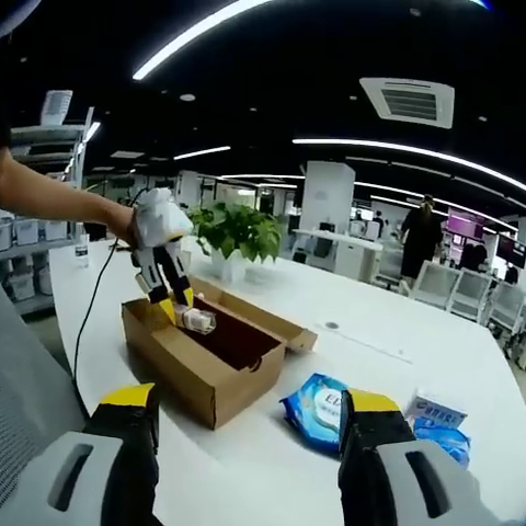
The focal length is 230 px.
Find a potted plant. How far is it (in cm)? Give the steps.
Position in the image: (241, 235)
Edge pixels: (219, 202), (253, 260)
Apparent size = √((253 - 219)² + (260 - 202)²) = 67 px
Actual size ≈ 24.2 cm
Depth = focal length × actual size / apparent size = 230 × 24.2 / 67 = 83.1 cm
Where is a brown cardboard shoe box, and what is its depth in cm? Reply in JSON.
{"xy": [219, 372], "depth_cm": 39.7}
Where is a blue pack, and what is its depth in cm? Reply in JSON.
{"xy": [311, 408], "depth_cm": 29.5}
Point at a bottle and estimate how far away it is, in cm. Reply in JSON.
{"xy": [82, 238], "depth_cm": 84.5}
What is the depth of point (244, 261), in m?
0.912
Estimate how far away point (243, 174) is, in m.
5.286
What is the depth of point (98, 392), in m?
0.289
